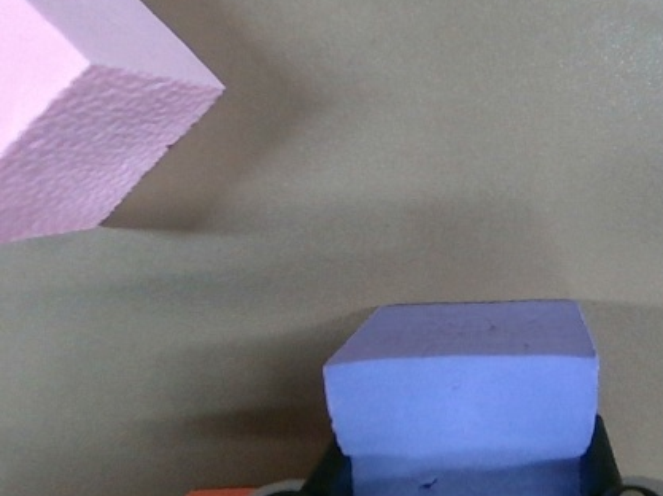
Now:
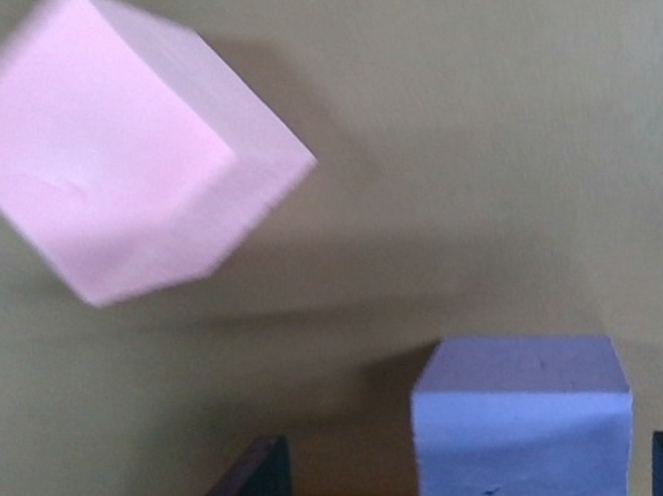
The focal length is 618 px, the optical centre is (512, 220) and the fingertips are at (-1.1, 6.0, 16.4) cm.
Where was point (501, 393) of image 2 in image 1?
[436, 357]
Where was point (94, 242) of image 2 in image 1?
out of view
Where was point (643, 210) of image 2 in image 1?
[617, 153]
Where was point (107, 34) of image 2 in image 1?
out of view
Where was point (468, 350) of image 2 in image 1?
[406, 316]
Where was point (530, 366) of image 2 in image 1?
[477, 329]
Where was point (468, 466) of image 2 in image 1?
[400, 453]
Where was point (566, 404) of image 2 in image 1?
[516, 370]
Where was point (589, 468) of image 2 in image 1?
[542, 450]
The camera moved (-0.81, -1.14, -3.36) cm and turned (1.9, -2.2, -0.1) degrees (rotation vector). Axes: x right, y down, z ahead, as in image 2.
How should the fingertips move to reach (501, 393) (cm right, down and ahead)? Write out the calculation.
Match in image 1: (436, 357)
Lens distortion: small
With the camera's turn undone = (436, 357) rotated by (-1.9, 2.2, 0.1) degrees = (459, 378)
Parallax in x = 459 - 501 = -42 px
Pixels from centre = 459 - 512 = -53 px
Depth = (focal length × move right - pixels from centre × move ahead) / parallax = (618 × (-0.81) - (-53) × (-3.36)) / (-42) = (-500.58 - 178.08) / (-42) = -678.66 / (-42) = 16.2 cm
Right of the camera = (x - centre x) × depth / focal length = (501 - 512) × 16.2 / 618 = -0.3 cm
Down from the camera = (y - centre y) × depth / focal length = (393 - 220) × 16.2 / 618 = 4.5 cm
Offset = (right, down, depth) - fingertips = (-0.3, 4.5, 16.2) - (-1.1, 6.0, 16.4) = (0.8, -1.5, -0.2) cm
Would closing now pinch that exact spot? maybe
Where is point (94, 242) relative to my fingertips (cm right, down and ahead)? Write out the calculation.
Match in image 1: out of view, so can't triangulate
Depth by eye ≈ 16.3 cm
Right of the camera ≈ -11.2 cm
Down from the camera ≈ 0.6 cm
Offset = (right, down, depth) - fingertips = (-11.2, 0.6, 16.3) - (-1.1, 6.0, 16.4) = (-10.1, -5.4, -0.1) cm
Would closing now pinch that exact spot? no
